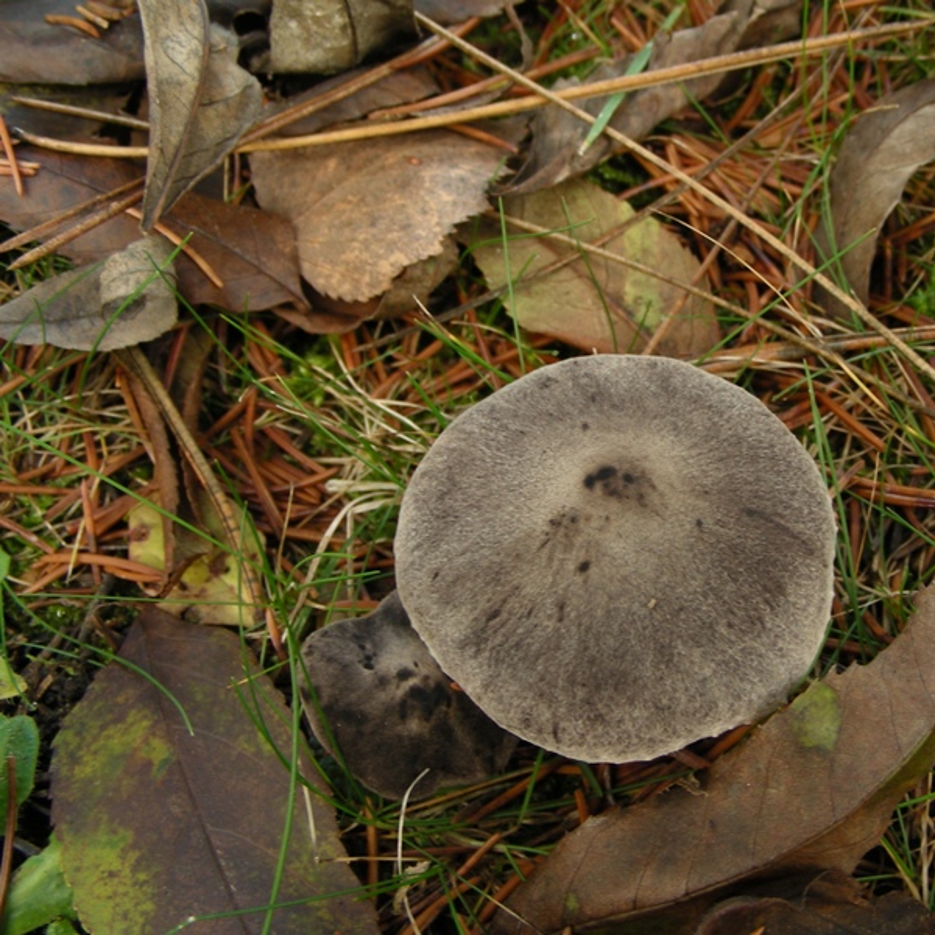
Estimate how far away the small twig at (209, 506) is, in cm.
29.2
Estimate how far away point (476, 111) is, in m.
0.326
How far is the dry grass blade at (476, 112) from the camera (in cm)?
33.0
